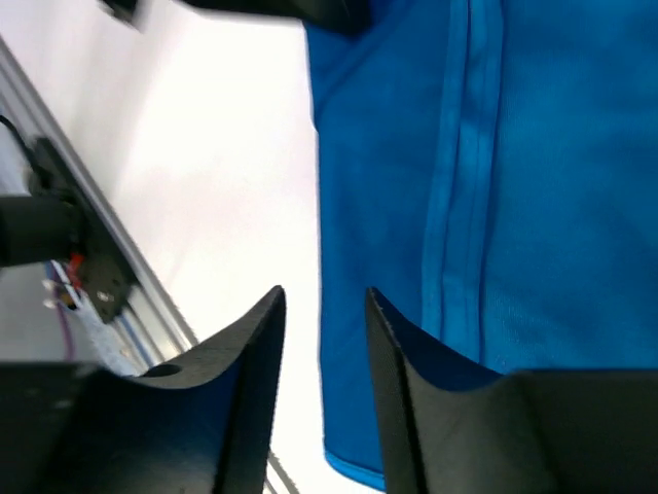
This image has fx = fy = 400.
From the camera, how far is the spot at (422,239), in mm? A rough figure will do.
Somewhere near 184 mm.
Say the depth of the spot at (140,209). [mm] A rough figure will do.
Estimated at 322 mm.
What's the z-distance of the spot at (34,395) from the camera, in mm? A rough figure will do.
Maybe 32 mm.
